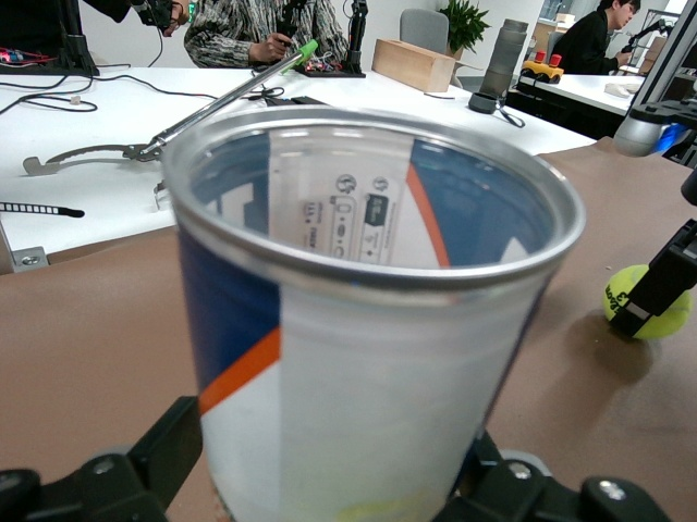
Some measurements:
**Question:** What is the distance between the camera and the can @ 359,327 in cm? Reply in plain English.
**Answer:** Estimated at 7.6 centimetres.

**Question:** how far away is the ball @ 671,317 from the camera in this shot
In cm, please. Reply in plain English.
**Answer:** 35.5 centimetres.

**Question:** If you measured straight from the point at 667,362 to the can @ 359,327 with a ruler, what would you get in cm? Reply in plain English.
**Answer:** That's roughly 41.2 centimetres.

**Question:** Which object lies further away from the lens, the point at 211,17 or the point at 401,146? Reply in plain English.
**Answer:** The point at 211,17 sits farther back.

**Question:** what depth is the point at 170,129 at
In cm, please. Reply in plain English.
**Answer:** Estimated at 57.8 centimetres.

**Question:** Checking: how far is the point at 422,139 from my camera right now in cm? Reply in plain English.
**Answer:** I'd estimate 13.8 centimetres.

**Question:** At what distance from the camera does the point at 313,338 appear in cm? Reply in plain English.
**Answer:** Looks like 7.9 centimetres.

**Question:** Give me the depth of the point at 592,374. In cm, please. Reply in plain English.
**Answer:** Roughly 34.3 centimetres.

